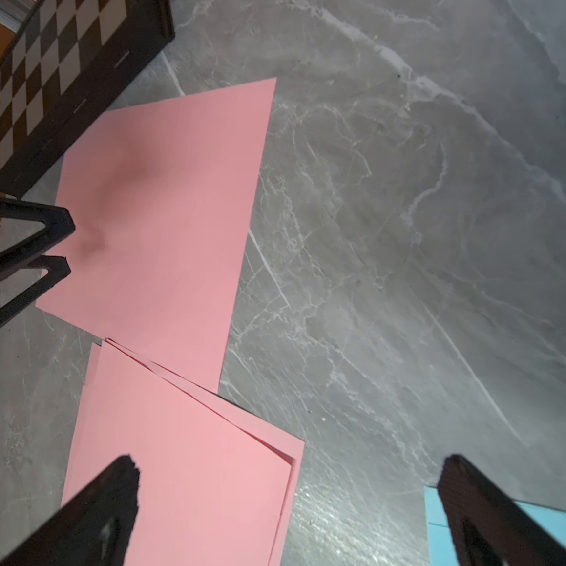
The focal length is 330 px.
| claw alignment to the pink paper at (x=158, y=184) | Left: 4.6 in / up: 1.3 in. |
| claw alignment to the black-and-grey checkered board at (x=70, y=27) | Left: 8.8 in / up: 6.2 in. |
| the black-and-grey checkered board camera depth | 12.9 in. |
